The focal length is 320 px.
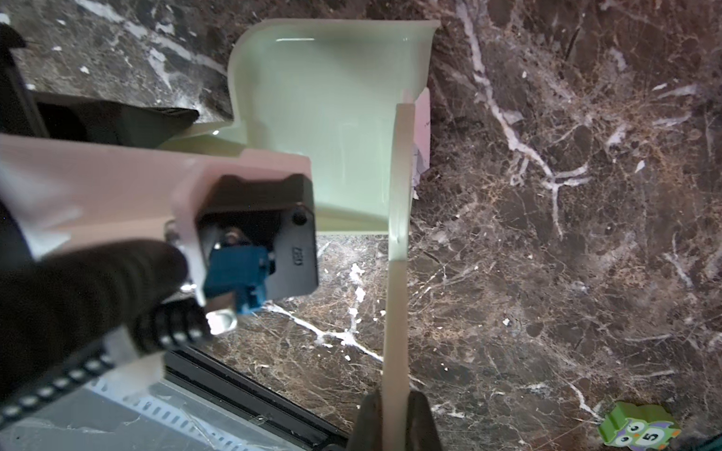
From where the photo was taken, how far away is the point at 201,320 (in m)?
0.076

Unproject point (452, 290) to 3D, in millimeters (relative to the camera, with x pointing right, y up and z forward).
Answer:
(82, -54, 273)

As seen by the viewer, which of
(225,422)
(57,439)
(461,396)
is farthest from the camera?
(57,439)

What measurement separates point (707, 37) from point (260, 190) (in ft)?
0.886

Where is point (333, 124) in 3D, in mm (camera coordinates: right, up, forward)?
(-17, 63, 217)

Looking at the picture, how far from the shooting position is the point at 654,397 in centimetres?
31.0

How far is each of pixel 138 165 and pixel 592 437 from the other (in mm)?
489

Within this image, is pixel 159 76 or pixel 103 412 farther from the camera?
pixel 103 412

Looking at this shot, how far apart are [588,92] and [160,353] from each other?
25.2 cm

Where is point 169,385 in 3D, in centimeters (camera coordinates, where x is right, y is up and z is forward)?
(-19.9, -15.8, 35.2)

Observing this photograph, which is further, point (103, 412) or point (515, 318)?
point (103, 412)

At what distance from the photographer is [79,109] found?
117 millimetres

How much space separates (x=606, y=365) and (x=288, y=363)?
1.058 feet

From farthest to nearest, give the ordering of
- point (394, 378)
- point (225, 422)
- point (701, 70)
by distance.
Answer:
point (225, 422) → point (701, 70) → point (394, 378)

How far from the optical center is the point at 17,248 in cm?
10.7

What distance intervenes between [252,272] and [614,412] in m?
0.426

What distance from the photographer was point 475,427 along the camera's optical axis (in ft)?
1.159

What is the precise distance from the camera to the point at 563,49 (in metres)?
0.187

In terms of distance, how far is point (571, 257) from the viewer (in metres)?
0.248

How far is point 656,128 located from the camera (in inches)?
7.86

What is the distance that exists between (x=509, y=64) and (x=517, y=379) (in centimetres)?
28.2

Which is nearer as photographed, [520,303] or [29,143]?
[29,143]

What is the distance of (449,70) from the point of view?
0.199 metres
